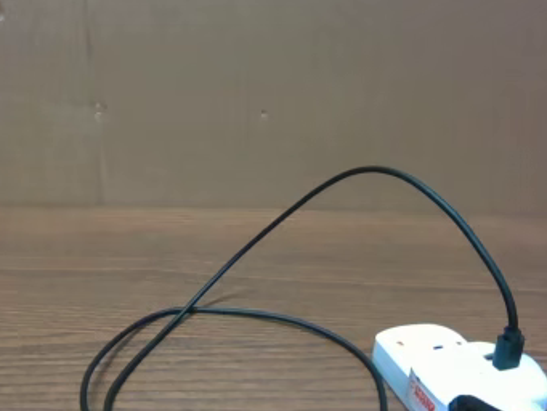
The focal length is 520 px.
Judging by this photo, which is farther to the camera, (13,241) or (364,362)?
(13,241)

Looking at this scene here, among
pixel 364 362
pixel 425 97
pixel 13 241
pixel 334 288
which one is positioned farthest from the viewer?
pixel 425 97

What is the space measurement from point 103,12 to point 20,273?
0.957ft

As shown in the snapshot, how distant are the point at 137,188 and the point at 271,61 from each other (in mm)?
216

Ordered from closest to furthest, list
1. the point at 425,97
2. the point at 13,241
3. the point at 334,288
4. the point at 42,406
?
the point at 42,406, the point at 334,288, the point at 13,241, the point at 425,97

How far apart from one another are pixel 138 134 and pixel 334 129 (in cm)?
22.4

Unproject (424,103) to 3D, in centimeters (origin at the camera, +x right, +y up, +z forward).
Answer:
(16.0, 11.0, 60.1)

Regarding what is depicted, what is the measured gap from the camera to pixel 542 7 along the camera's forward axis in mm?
568

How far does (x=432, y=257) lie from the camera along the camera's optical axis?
0.54 m

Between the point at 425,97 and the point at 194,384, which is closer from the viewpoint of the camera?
the point at 194,384

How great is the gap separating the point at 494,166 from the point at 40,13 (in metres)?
0.53

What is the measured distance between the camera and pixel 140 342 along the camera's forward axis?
0.39 m

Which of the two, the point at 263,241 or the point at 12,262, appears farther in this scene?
the point at 263,241

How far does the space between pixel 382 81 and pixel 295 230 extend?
0.607 feet

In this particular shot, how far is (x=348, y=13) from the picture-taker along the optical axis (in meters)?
0.56

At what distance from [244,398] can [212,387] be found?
24mm

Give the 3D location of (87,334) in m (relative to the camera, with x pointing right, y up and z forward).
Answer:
(-0.147, -0.102, 0.392)

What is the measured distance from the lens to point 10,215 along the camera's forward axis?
1.911ft

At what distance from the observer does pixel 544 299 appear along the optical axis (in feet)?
1.57

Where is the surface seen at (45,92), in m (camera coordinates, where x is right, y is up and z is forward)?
(-0.263, 0.132, 0.576)

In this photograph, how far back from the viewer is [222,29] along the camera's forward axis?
22.11 inches

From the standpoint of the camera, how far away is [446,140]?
24.31 inches

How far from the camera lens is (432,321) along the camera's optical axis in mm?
437
